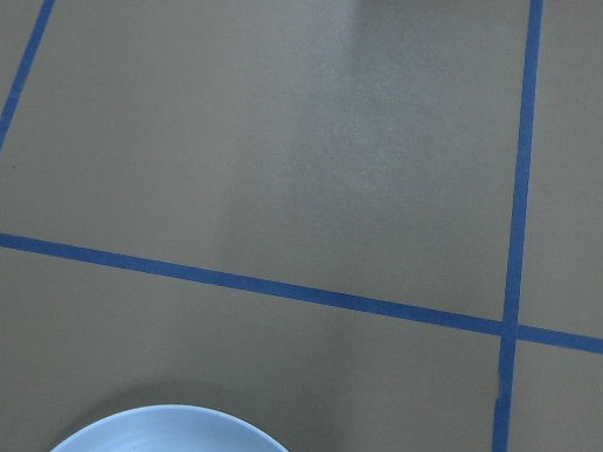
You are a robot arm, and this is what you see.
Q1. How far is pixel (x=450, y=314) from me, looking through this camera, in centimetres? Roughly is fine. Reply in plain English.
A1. Measured from the camera, pixel (x=450, y=314) is 38 cm away.

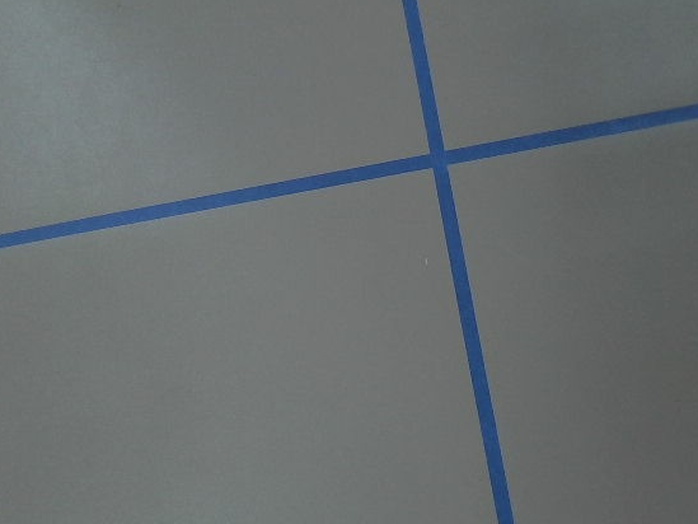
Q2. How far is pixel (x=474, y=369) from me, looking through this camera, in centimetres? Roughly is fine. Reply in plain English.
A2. Measured from the camera, pixel (x=474, y=369) is 38 cm away.

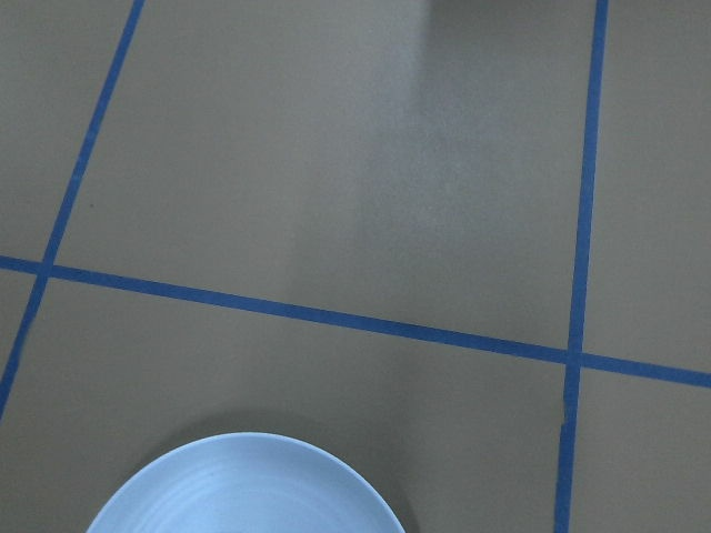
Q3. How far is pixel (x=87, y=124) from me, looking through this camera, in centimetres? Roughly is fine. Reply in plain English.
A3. Measured from the camera, pixel (x=87, y=124) is 42 cm away.

